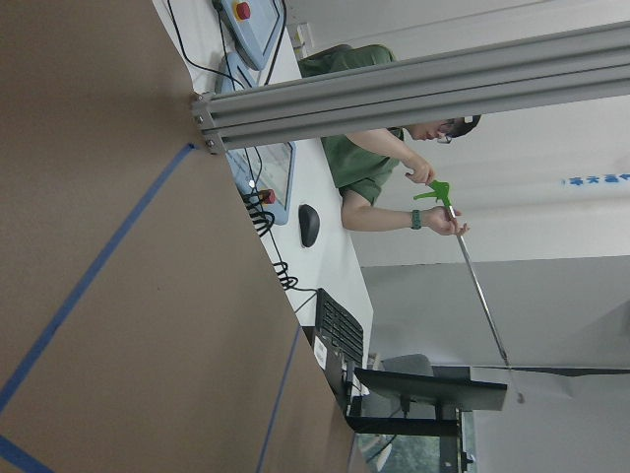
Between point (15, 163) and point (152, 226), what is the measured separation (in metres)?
0.142

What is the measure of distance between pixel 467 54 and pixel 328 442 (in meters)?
0.654

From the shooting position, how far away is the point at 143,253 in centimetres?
44.3

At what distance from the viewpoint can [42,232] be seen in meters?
0.349

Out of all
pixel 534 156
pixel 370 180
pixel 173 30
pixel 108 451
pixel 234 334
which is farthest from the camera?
pixel 534 156

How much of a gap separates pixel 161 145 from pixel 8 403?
276 mm

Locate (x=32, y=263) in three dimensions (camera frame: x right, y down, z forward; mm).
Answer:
(-210, 18, 339)

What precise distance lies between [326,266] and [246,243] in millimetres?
551

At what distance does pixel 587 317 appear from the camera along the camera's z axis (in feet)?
7.689

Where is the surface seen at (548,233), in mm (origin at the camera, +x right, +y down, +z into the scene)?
(1171, -31, 2297)

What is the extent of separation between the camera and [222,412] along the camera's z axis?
0.534 metres

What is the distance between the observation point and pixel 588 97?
1.400ft

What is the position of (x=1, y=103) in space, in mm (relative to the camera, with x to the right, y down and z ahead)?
(-227, -98, 329)

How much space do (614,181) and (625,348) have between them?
92.8 centimetres

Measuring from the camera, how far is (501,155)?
8.544 feet

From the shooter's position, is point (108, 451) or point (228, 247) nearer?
point (108, 451)

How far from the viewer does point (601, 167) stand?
2.503 m

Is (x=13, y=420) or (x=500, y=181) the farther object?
(x=500, y=181)

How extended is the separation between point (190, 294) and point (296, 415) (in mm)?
310

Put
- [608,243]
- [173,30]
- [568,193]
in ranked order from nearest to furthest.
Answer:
1. [173,30]
2. [608,243]
3. [568,193]

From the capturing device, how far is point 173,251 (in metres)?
0.483

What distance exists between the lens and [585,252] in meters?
2.134

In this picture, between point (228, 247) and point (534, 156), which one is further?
point (534, 156)
